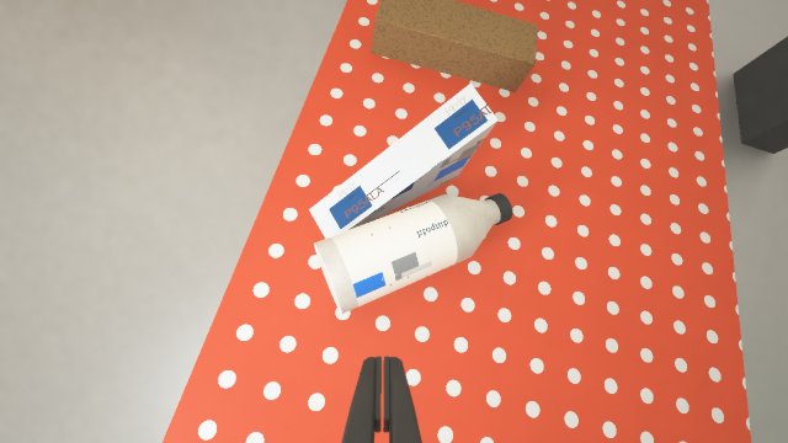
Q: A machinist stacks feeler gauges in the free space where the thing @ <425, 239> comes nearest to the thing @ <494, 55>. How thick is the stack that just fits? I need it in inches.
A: 7
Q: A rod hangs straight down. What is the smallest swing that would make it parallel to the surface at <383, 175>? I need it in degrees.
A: 56
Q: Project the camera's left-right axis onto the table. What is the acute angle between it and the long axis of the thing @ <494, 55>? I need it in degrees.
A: 11
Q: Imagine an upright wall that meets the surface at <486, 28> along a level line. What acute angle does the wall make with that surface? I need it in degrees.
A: 90
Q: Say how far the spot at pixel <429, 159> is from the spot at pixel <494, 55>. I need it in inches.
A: 7
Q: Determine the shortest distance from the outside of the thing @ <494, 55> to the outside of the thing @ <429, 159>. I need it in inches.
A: 4
